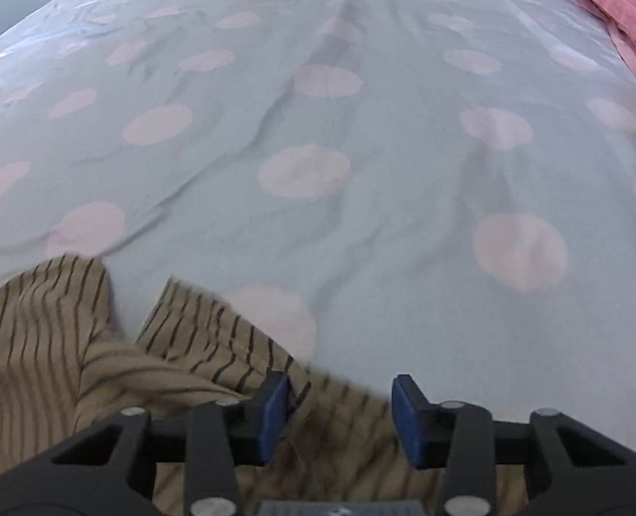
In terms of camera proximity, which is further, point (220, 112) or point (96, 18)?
point (96, 18)

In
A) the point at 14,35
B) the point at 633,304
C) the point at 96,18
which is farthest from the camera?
the point at 14,35

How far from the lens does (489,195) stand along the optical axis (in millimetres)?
314

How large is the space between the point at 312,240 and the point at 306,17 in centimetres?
44.6

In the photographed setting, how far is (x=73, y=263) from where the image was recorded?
26.2cm

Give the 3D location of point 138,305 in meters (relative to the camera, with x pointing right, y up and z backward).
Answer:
(-0.118, -0.030, -0.267)

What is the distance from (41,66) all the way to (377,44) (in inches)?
22.65

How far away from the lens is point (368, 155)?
0.349m

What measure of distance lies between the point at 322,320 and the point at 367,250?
60 millimetres

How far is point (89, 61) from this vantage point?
560 millimetres

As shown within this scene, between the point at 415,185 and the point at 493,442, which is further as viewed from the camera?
the point at 415,185

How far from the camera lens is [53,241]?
12.15 inches

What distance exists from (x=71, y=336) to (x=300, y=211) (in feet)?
0.582

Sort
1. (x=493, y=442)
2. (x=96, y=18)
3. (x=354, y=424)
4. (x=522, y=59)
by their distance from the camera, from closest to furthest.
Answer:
(x=493, y=442), (x=354, y=424), (x=522, y=59), (x=96, y=18)

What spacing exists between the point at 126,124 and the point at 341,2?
0.416m

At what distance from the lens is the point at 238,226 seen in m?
0.306

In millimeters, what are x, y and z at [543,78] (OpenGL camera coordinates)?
(270, 225, -444)

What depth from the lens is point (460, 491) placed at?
59mm

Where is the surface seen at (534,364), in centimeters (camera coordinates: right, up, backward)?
(12.6, -6.1, -22.5)

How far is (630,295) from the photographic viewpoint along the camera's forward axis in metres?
0.248

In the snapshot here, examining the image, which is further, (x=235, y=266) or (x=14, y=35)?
(x=14, y=35)

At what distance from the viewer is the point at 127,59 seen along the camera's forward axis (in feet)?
1.753

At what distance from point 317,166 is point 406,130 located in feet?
0.306
